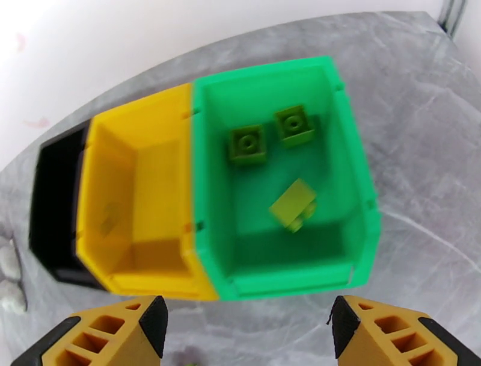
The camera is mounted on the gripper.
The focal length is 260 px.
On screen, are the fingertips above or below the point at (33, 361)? above
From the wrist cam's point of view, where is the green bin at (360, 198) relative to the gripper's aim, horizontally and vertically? 7.0cm to the right, then 0.8cm up
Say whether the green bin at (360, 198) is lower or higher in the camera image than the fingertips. higher
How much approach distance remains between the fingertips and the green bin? approx. 7.3cm
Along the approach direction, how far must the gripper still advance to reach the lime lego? approx. 9.9cm
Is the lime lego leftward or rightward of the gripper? right
